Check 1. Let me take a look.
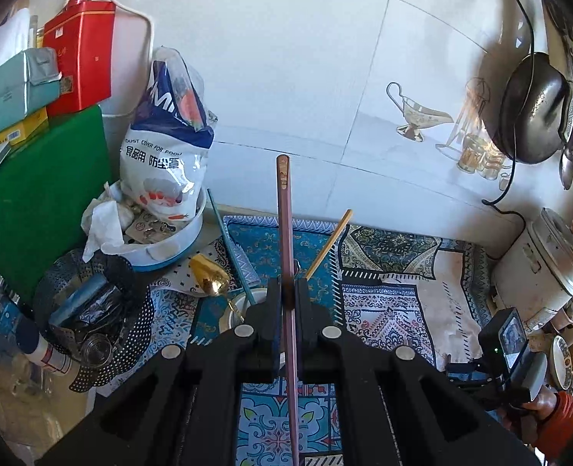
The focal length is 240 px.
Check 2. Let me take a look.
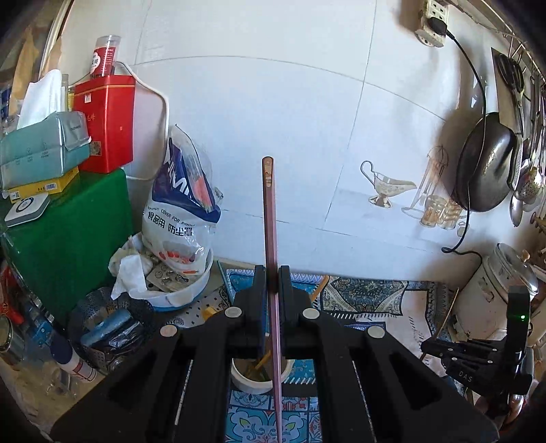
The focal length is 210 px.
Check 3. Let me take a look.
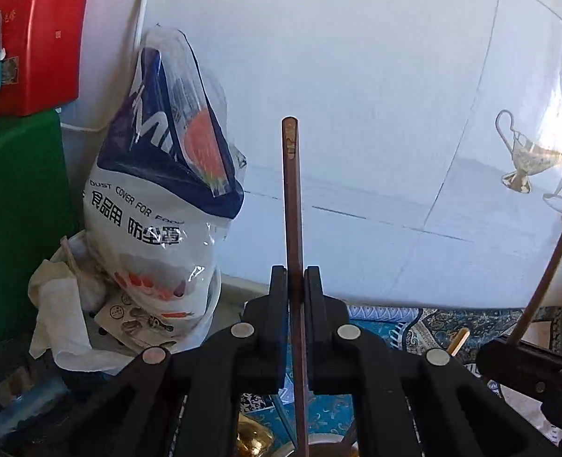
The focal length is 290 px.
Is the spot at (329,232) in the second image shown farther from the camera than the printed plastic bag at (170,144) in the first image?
yes

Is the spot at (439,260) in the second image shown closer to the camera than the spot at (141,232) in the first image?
no

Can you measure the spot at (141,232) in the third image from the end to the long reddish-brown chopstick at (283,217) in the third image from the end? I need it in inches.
11.3

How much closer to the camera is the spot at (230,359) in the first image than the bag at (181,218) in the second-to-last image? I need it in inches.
9.4

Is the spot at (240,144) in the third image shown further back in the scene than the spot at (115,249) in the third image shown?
yes

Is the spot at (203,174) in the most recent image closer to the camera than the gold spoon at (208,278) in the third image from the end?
yes

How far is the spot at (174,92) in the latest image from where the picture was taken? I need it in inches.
5.9

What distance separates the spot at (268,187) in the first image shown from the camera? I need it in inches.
16.4

